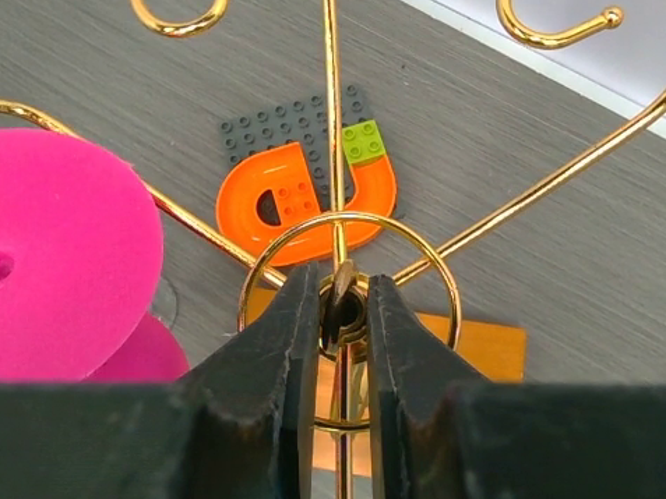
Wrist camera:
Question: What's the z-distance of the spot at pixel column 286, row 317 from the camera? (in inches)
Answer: The camera is 4.3 in from the spot at pixel column 286, row 317.

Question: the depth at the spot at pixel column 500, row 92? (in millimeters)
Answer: Its depth is about 518 mm.

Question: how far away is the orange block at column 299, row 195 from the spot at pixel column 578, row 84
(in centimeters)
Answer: Best guess: 26.7 cm.

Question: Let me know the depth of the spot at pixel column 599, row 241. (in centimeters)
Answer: I'd estimate 48.0 cm.

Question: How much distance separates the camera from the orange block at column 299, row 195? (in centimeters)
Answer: Roughly 47.6 cm from the viewpoint.

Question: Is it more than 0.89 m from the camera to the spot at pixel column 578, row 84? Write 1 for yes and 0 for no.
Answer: 0

